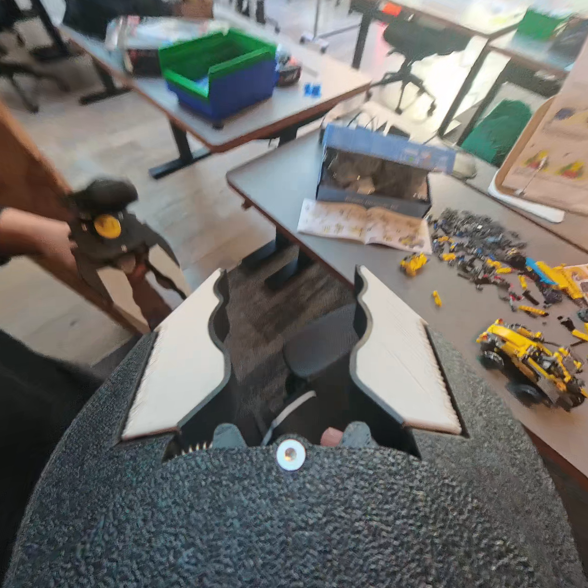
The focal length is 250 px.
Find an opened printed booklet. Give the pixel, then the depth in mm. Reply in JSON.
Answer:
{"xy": [363, 225], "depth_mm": 696}

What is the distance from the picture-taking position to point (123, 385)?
0.070 meters

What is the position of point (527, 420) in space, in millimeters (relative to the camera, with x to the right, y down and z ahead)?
(448, 243, 485)

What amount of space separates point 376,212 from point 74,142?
240.1cm

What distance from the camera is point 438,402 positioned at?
0.067 m

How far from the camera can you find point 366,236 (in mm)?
678

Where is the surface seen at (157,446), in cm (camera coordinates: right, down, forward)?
(-3.1, 3.4, 5.6)

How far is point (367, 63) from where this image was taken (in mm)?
2908

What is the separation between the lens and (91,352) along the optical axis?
1145mm

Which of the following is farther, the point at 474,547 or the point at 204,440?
the point at 204,440

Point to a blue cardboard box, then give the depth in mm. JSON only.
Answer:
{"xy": [379, 172], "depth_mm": 685}

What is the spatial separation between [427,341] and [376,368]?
0.024 m

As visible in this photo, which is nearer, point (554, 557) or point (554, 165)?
point (554, 557)

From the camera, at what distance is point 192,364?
76mm

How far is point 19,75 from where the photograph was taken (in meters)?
2.323

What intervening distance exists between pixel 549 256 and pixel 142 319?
3.228 ft

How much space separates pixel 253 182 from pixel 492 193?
30.14 inches

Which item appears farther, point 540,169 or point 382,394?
point 540,169

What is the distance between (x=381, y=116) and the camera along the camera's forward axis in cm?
100.4
